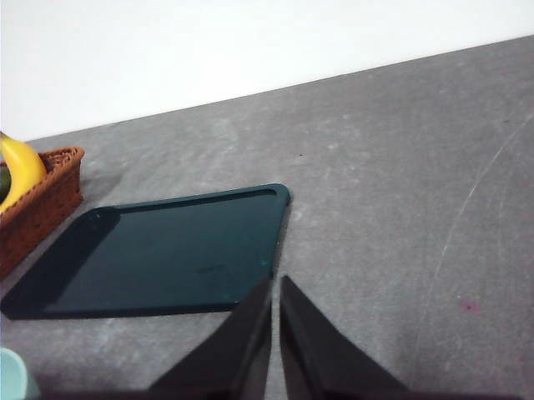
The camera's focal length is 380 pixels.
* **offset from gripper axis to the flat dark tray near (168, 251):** 10.2 cm left and 10.7 cm down
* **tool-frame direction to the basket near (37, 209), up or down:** down
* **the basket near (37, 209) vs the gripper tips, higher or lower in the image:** higher
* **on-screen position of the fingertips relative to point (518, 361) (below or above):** above
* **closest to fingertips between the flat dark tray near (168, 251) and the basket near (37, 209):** flat dark tray
